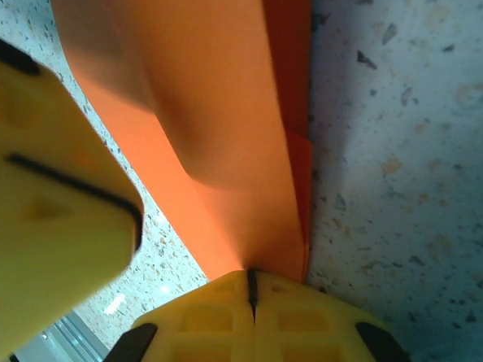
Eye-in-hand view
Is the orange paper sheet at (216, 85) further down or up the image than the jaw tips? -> up
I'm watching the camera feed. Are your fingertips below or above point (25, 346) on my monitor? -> above
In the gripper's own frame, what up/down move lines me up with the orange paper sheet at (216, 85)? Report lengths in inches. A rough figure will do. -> 2 up
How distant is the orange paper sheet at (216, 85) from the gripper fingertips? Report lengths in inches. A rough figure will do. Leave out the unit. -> 2
